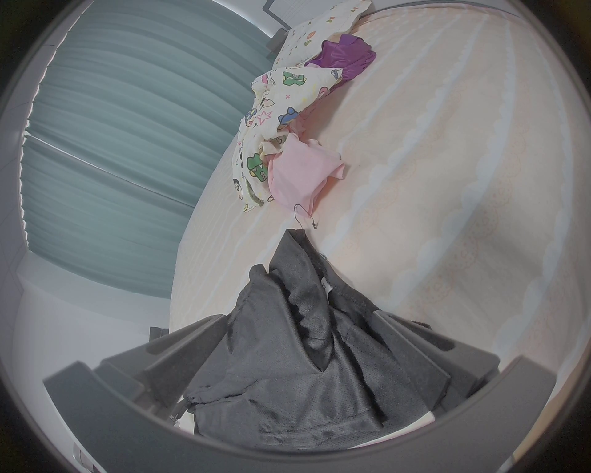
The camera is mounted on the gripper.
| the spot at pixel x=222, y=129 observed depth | 115 centimeters |
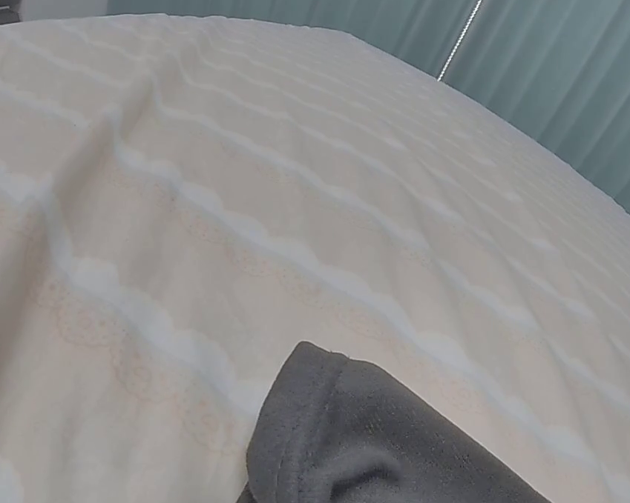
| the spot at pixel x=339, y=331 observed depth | 16 centimeters |
